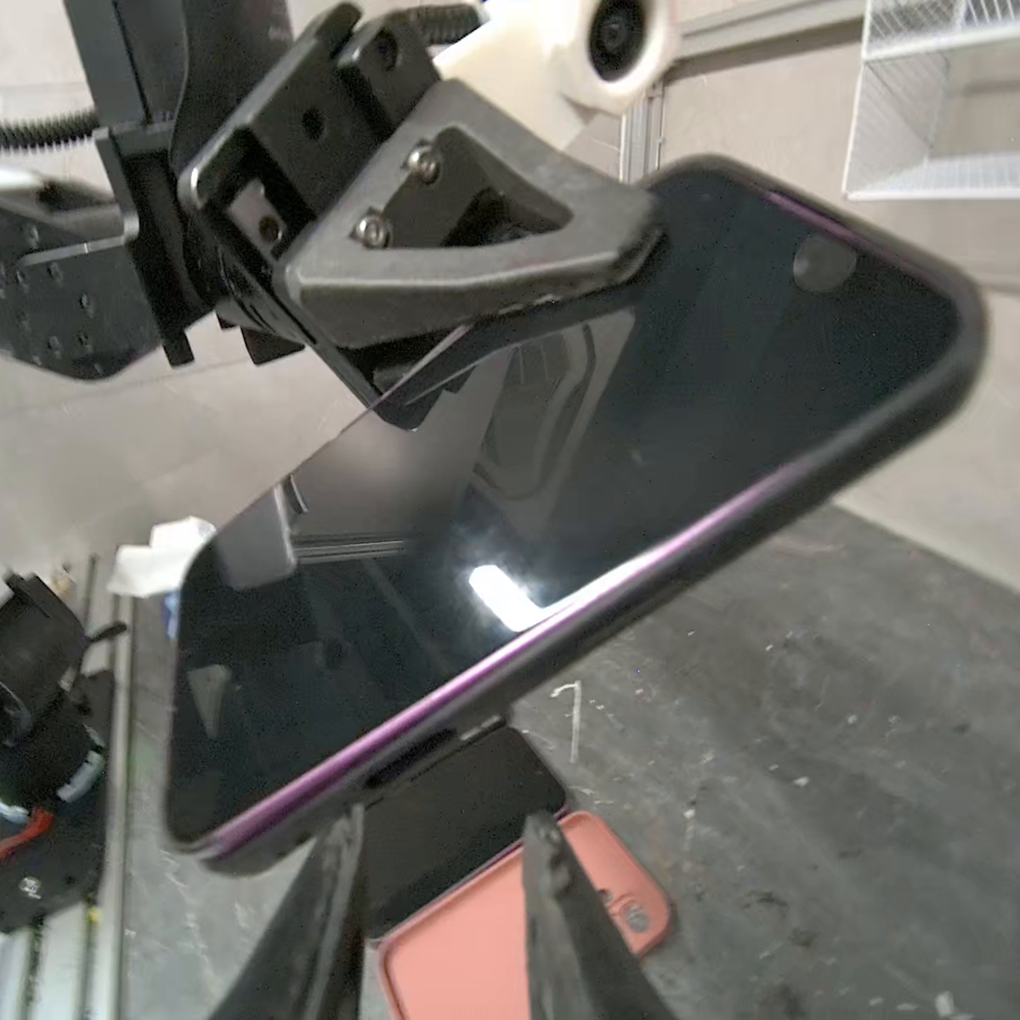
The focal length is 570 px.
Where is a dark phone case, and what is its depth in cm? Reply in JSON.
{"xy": [798, 486], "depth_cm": 7.4}
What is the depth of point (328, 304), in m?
0.131
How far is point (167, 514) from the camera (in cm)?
69.7
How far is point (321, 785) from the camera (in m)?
0.093
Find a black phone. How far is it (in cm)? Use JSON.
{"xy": [628, 427], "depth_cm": 9.4}
